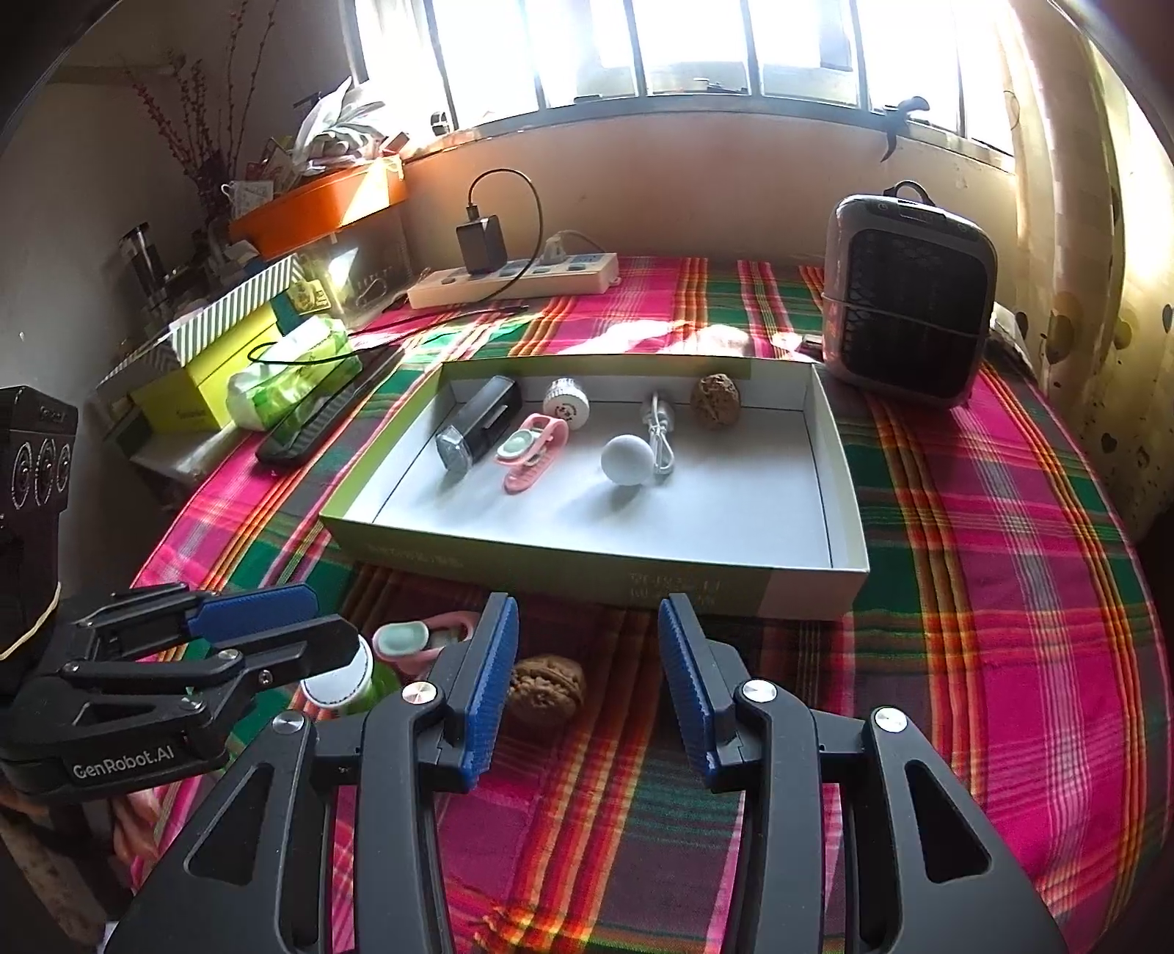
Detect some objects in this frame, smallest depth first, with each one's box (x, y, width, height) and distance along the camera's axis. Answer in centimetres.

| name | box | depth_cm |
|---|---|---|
| pink clip | [372, 611, 108, 69] | 16.0 |
| black portable heater | [823, 182, 174, 225] | 19.7 |
| shallow cardboard box | [321, 355, 548, 264] | 20.2 |
| white ball | [600, 434, 55, 53] | 21.7 |
| white cable | [643, 393, 32, 85] | 24.4 |
| pink clip | [495, 413, 74, 81] | 24.8 |
| white bottle cap | [542, 378, 48, 53] | 25.2 |
| orange planter | [229, 157, 177, 104] | 41.0 |
| white power strip | [408, 253, 211, 55] | 41.9 |
| black power adapter | [456, 204, 52, 71] | 44.4 |

